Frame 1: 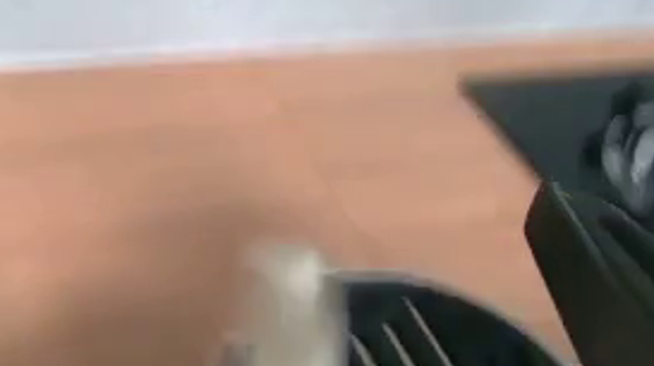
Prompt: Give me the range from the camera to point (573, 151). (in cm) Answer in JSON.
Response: {"value_cm": 77.8}

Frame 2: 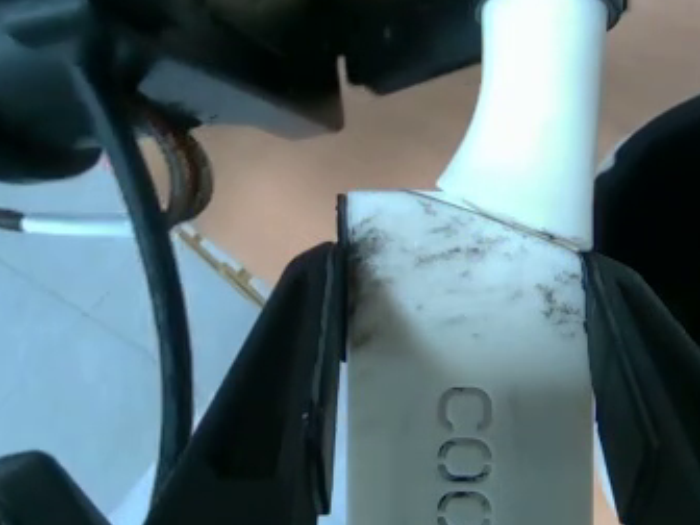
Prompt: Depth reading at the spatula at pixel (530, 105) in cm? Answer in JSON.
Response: {"value_cm": 13.6}

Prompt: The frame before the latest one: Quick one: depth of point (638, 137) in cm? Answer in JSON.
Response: {"value_cm": 73.1}

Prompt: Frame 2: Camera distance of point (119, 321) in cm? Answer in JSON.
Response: {"value_cm": 122.2}

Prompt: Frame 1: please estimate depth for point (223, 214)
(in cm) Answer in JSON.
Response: {"value_cm": 58.8}

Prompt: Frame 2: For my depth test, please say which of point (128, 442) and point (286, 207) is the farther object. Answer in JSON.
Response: {"value": "point (128, 442)"}

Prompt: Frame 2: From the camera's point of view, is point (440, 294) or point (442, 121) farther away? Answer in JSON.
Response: {"value": "point (442, 121)"}

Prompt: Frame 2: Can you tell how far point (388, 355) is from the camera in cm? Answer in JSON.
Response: {"value_cm": 13.0}

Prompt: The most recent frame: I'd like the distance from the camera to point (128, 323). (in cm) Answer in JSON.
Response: {"value_cm": 122.8}

